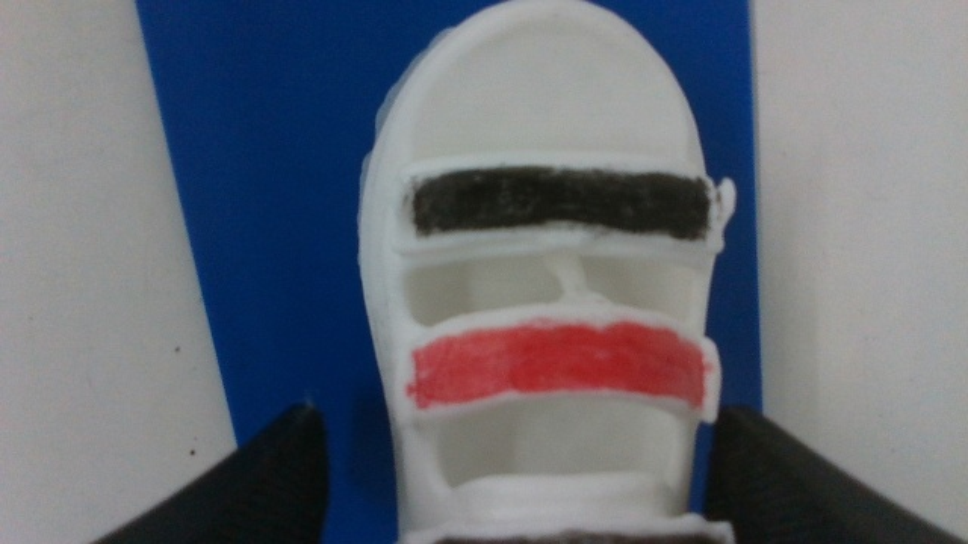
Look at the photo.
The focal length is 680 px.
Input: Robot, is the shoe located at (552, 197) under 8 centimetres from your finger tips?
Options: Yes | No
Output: Yes
